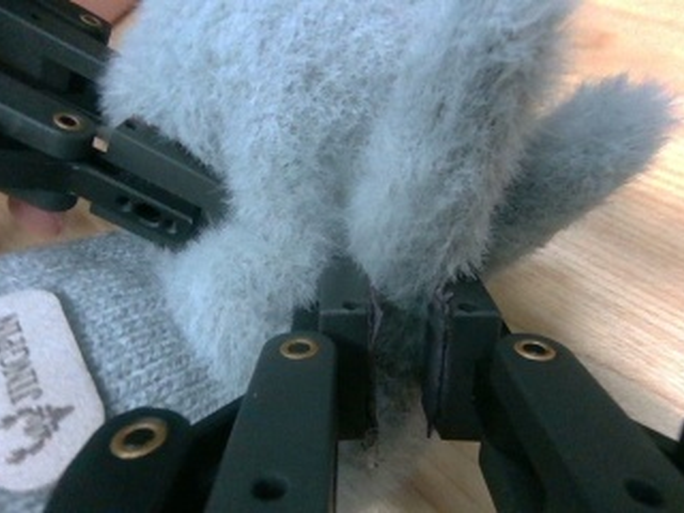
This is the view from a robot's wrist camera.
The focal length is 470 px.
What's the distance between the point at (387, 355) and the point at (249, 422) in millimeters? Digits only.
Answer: 40
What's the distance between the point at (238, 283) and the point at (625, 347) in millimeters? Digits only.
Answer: 94
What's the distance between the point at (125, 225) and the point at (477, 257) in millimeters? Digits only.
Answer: 68
